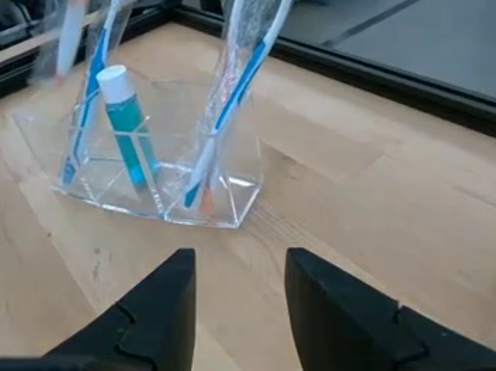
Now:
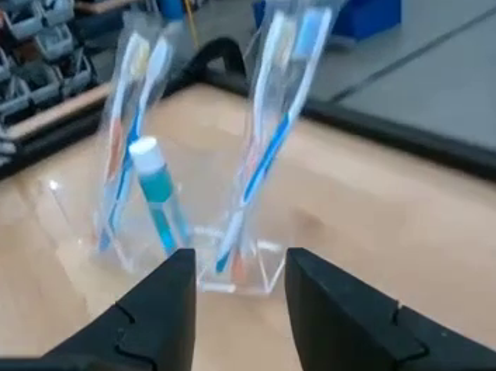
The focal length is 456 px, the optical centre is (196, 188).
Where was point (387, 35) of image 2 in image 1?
out of view
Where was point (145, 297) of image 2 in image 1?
on the gripper
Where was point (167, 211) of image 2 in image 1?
[136, 142]
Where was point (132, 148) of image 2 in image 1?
[99, 73]
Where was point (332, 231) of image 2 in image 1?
[303, 168]
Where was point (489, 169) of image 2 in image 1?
[461, 110]
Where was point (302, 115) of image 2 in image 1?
[280, 52]
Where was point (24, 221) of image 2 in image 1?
out of view
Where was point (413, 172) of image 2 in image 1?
[387, 113]
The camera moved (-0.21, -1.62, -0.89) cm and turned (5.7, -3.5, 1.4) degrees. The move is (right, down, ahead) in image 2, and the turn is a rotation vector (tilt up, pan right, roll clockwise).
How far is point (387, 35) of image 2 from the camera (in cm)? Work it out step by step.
Match in image 1: out of view, so can't triangulate
Depth by eye ≈ 294.1 cm
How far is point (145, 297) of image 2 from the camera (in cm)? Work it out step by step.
Match in image 1: it moves with the camera, so can't triangulate
Depth by eye ≈ 7.7 cm
